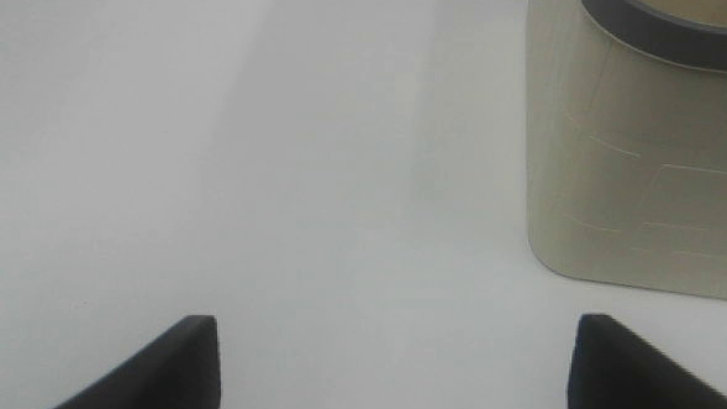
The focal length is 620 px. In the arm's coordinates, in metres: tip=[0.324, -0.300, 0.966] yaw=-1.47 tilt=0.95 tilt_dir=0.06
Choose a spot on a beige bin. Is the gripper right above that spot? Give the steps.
Beige bin: at (654, 145)
Spot straight below the gripper: below the picture
Gap right in the picture ≈ 0.140 m
Gap up in the picture ≈ 0.153 m
Picture right, in the arm's axes = (cos(yaw), sin(yaw)) = (cos(-1.47), sin(-1.47)) = (0.101, -0.995)
Picture up, in the arm's axes = (-sin(yaw), cos(yaw)) = (0.995, 0.101)
Move = gap right · picture right + gap up · picture up = 0.140 · (0.101, -0.995) + 0.153 · (0.995, 0.101) = (0.166, -0.124) m
Target = tip + move = (0.324, -0.300) + (0.166, -0.124) = (0.490, -0.424) m
Length of the move = √(0.166² + (-0.124)²) = 0.207 m
Lined up (within 0.02 m)? 0.207 ≥ 0.02, so no
